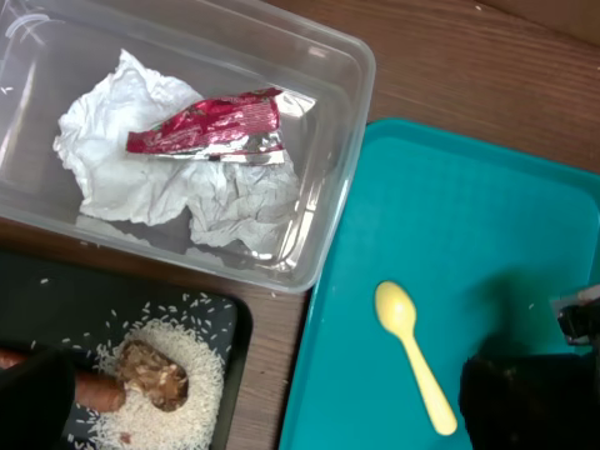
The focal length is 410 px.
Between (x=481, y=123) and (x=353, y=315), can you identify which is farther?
(x=481, y=123)

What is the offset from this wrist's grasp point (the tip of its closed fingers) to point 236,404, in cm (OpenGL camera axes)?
(-5.0, -13.2, -27.5)

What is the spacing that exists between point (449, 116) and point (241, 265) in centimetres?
25.6

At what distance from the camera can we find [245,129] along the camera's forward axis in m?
0.328

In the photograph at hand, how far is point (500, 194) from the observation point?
0.428 metres

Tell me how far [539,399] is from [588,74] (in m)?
0.505

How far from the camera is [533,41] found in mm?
443

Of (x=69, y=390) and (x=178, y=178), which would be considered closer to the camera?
(x=69, y=390)

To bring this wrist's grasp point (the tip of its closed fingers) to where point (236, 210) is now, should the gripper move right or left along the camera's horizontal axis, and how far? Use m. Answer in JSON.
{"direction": "left", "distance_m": 0.047}

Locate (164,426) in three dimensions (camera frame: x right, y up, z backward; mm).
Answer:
(-121, -180, -350)

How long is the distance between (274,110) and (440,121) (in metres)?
0.182

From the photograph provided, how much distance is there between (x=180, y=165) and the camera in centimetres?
33.2

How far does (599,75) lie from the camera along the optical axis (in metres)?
0.460

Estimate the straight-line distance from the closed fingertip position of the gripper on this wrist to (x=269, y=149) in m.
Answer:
0.268

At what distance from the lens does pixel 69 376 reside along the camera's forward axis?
9.1cm

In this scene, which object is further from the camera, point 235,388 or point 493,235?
point 493,235

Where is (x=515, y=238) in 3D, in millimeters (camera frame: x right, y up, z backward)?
(219, -13, -431)

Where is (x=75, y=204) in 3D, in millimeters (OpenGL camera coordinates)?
(-196, 18, -339)

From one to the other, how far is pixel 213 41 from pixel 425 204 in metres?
0.252

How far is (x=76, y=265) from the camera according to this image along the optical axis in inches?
13.43

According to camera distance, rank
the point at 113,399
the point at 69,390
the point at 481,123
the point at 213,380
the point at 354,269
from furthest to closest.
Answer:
the point at 481,123 > the point at 354,269 > the point at 213,380 > the point at 113,399 > the point at 69,390

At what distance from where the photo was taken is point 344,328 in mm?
390

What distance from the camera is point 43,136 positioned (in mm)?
334

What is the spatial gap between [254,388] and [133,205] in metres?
0.199

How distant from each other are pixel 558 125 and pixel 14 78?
0.531m

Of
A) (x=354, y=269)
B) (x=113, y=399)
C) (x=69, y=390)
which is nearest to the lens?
(x=69, y=390)

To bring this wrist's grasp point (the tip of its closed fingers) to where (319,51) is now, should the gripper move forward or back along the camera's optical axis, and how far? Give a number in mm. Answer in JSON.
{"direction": "forward", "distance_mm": 205}
